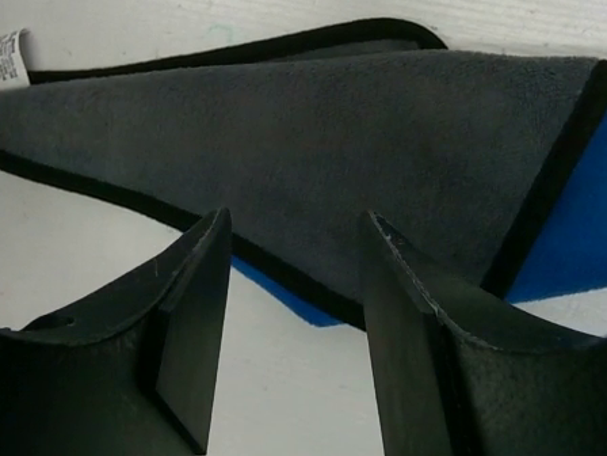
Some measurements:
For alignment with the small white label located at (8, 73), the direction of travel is left.
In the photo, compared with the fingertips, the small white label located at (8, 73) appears higher.
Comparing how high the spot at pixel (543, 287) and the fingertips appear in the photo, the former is lower.
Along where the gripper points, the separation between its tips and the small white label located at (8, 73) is 13.8 cm.
